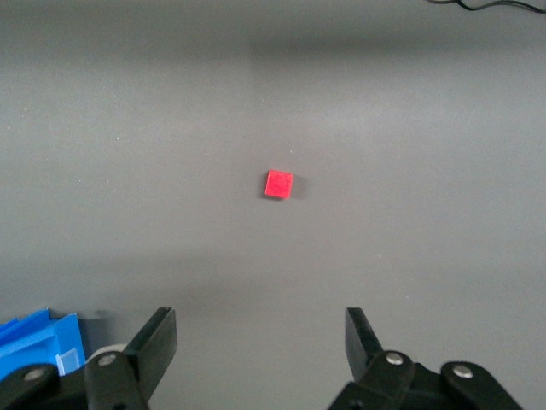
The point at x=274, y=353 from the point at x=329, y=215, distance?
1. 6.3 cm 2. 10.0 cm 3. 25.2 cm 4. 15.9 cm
3. 25.2 cm
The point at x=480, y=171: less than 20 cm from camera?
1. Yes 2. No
2. No
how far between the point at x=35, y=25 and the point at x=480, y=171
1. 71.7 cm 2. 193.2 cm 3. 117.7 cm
1. 71.7 cm
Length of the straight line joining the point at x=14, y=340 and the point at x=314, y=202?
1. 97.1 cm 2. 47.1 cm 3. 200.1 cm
2. 47.1 cm
